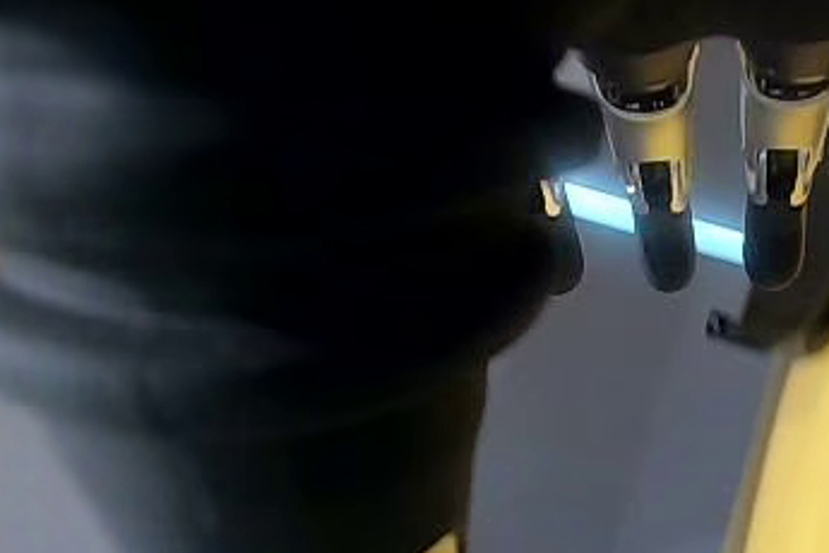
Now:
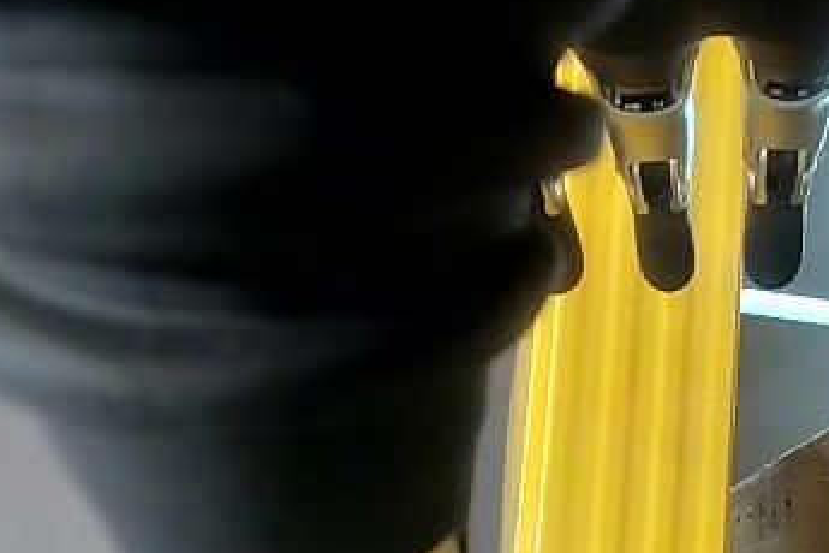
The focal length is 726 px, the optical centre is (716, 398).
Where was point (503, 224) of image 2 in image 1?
on the gripper
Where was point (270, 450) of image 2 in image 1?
on the gripper
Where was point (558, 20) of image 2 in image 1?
on the gripper
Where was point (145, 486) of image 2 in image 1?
on the gripper
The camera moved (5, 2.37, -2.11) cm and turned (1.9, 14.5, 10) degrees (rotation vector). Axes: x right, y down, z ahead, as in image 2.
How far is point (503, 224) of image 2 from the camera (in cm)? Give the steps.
Same point in image 1: it moves with the camera, so can't triangulate
Depth by eye ≈ 6.4 cm
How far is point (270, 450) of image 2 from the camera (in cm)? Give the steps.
Same point in image 1: it moves with the camera, so can't triangulate
Depth by eye ≈ 6.2 cm
